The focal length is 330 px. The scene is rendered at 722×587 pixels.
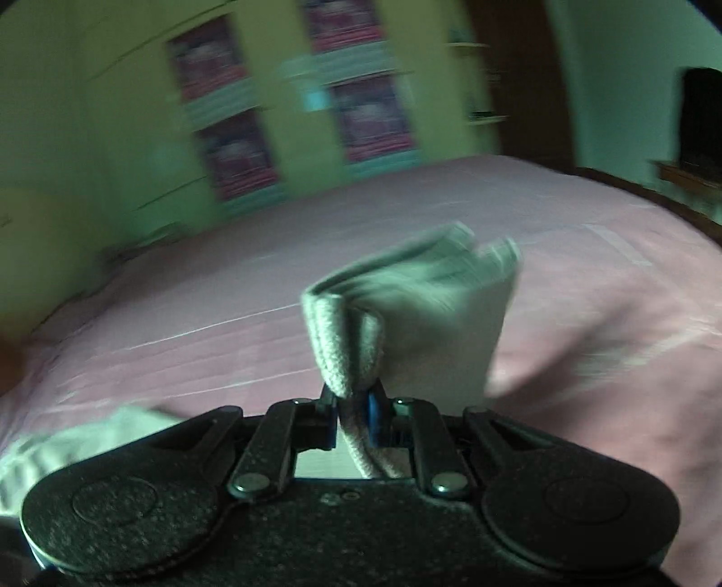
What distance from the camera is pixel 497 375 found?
284mm

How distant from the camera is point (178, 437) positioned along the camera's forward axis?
0.227ft

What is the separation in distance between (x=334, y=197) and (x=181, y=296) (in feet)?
2.047

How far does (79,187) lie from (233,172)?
0.922m

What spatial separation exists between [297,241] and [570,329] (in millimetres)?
647

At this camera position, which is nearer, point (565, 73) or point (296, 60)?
point (296, 60)

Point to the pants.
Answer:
[406, 307]

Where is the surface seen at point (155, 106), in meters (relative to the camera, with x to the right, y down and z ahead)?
(-1.135, -1.133, 1.428)

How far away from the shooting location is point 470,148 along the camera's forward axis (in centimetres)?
182.8

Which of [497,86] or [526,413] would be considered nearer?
[526,413]

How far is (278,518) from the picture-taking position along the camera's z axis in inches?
1.80

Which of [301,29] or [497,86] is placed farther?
[497,86]

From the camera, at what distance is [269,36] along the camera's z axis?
135.3 cm

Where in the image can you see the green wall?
[95, 113]

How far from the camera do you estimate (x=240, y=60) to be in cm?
140.1

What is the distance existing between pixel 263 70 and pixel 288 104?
26.3 cm

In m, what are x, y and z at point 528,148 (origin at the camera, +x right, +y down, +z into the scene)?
(1.461, -1.229, 2.172)

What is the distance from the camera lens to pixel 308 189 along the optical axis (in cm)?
183.3

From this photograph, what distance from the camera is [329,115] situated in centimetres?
164.2
